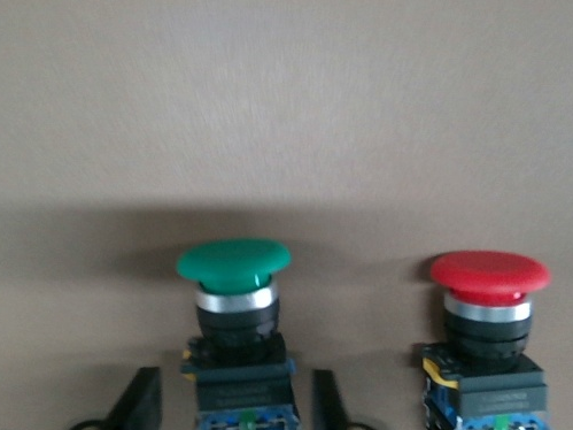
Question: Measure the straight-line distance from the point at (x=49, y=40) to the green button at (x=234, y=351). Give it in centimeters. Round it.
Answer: It's about 13 centimeters.

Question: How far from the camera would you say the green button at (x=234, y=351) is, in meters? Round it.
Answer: The camera is 0.15 meters from the green button at (x=234, y=351).

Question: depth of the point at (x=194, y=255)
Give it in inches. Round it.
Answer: Its depth is about 6 inches.

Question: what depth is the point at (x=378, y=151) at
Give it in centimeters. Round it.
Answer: 17 centimeters.

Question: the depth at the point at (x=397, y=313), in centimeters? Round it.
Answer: 18 centimeters or so.

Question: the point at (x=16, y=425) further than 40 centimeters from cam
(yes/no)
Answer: No.

